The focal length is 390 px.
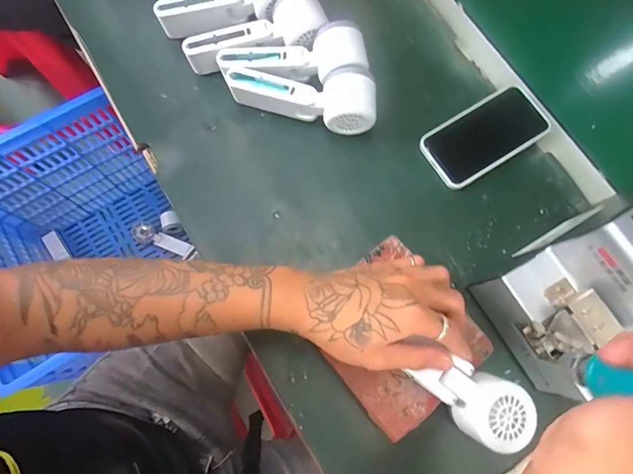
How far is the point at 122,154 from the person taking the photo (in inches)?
40.89

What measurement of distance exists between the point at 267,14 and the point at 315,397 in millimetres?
430

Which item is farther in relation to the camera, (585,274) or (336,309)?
(585,274)

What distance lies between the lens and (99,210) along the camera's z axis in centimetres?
116.5

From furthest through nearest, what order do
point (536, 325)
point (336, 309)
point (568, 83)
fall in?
point (568, 83) > point (536, 325) > point (336, 309)

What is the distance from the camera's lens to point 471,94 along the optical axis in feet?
1.55

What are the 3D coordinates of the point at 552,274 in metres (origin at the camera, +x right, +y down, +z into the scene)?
(0.209, 0.033, 0.347)

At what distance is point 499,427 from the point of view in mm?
327

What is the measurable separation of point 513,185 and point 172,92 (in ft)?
1.37

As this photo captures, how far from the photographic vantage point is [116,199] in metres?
1.18

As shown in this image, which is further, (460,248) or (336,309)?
(460,248)

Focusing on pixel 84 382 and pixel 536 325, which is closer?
pixel 536 325

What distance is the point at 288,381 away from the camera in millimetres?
394

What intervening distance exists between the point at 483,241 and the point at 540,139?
0.473ft

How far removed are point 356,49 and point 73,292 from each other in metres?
0.38

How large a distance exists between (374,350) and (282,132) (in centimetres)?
27.8

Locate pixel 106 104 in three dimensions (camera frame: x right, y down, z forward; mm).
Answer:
(-458, -290, 856)

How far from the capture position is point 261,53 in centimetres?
44.0

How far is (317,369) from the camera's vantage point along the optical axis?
15.77 inches

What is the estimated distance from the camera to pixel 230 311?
0.31 metres

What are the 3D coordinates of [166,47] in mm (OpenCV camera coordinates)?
(-187, -236, 488)

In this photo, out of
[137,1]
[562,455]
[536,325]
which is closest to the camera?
[562,455]

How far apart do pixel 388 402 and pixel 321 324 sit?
112 millimetres
